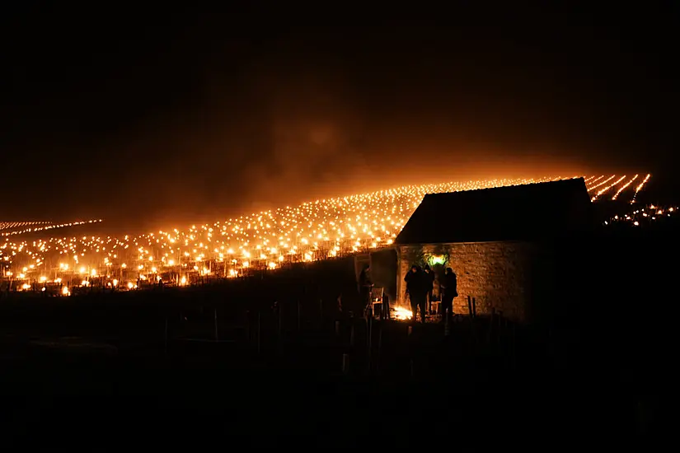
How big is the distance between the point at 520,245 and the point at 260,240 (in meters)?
19.1

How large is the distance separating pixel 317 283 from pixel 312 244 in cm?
687

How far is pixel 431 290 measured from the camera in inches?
667

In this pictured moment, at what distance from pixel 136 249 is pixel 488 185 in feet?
77.2

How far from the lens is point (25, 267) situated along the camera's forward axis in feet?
94.9

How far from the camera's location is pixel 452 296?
1608 cm

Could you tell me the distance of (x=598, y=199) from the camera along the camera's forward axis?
3478 centimetres

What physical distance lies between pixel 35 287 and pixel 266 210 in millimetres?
21040

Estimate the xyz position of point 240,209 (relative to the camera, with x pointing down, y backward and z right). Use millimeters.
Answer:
(-1484, -47938, -8758)

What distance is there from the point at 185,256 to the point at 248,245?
3758 mm

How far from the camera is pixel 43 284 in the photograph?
2467cm

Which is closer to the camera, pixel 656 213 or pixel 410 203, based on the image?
pixel 656 213

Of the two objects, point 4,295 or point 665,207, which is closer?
point 4,295

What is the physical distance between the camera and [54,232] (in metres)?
38.4

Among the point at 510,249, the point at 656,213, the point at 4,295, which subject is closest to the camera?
the point at 510,249

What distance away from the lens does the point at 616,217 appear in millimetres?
27938

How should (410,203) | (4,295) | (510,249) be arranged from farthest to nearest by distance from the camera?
(410,203) → (4,295) → (510,249)

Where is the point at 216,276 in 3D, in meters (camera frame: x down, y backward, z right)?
(2.27, -24.81, -5.62)

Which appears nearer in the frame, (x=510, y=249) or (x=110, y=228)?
(x=510, y=249)

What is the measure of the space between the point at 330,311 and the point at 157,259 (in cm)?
1403

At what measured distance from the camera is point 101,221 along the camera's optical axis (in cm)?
4319

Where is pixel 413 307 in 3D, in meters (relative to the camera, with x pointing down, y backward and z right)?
(2.41, -16.23, 2.18)

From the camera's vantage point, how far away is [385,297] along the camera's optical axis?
1709 centimetres
